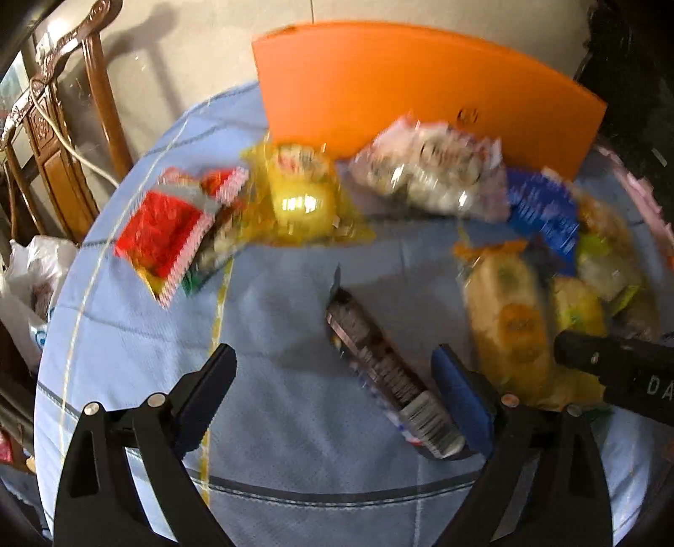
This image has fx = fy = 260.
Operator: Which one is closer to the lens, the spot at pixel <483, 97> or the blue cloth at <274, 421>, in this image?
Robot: The blue cloth at <274, 421>
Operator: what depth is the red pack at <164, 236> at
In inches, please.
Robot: 5.2 inches
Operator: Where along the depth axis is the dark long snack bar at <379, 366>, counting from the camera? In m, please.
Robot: 0.102 meters
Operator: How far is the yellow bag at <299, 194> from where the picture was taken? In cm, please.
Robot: 13.3 centimeters
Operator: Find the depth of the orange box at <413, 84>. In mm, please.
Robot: 138 millimeters
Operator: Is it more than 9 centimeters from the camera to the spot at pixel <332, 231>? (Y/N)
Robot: Y
